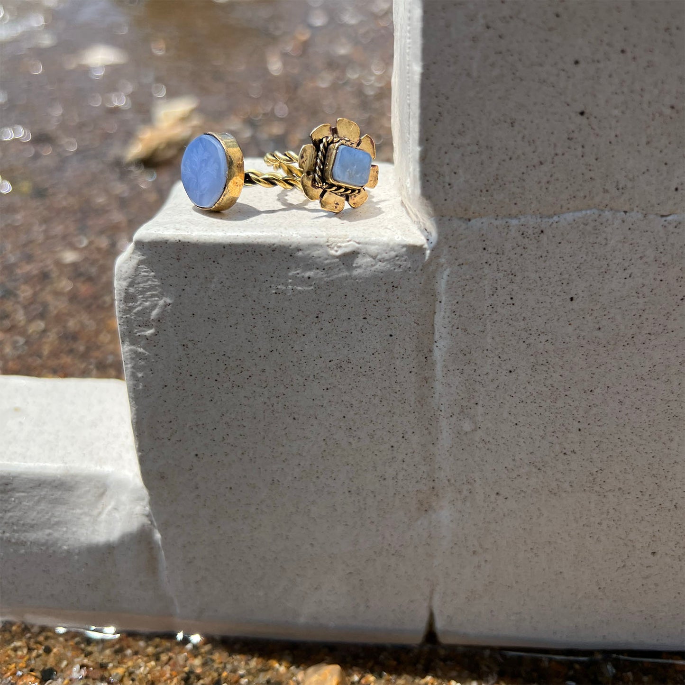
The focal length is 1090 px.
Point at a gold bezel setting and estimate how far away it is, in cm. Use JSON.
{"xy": [324, 164], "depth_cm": 22.0}
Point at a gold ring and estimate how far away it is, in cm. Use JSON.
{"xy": [300, 170], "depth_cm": 22.6}
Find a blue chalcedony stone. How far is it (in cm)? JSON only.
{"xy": [204, 170], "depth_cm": 21.9}
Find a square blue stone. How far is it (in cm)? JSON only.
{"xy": [351, 166], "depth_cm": 21.9}
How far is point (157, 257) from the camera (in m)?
0.21
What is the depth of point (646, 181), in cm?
19.7
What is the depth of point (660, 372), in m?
0.21
